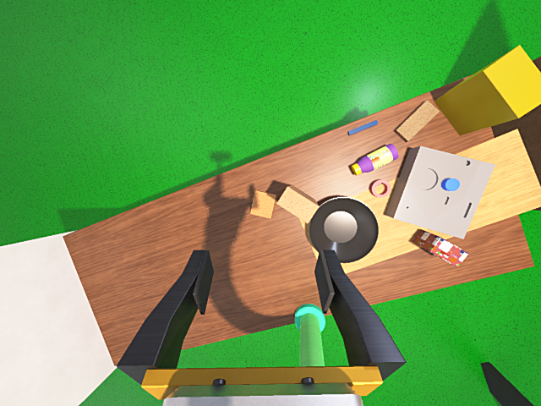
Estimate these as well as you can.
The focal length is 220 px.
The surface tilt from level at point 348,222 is 0 degrees.
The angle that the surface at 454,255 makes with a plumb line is 90 degrees.
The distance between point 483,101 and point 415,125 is 0.129 metres.
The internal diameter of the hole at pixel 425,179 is 0.054 metres.
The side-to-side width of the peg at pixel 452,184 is 0.030 metres.
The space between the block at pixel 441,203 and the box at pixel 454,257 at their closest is 0.008 metres.
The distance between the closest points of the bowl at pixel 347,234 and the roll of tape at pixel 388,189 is 0.044 metres.
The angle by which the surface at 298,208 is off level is 0 degrees.
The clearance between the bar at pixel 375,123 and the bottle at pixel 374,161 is 0.061 metres.
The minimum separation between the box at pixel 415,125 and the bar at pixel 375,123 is 0.047 metres.
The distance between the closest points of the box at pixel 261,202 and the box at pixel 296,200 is 0.024 metres.
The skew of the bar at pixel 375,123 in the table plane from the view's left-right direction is 21 degrees.
